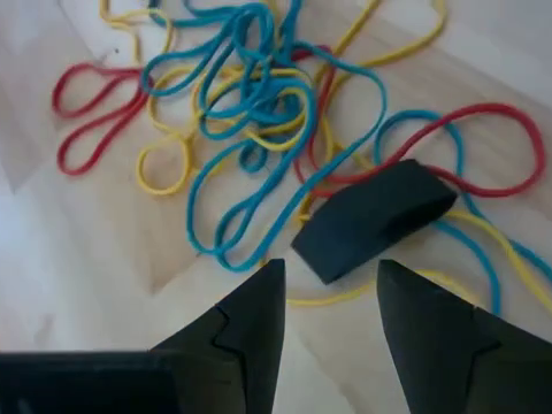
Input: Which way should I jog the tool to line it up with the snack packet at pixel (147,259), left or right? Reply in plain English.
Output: I don't see a snack packet.
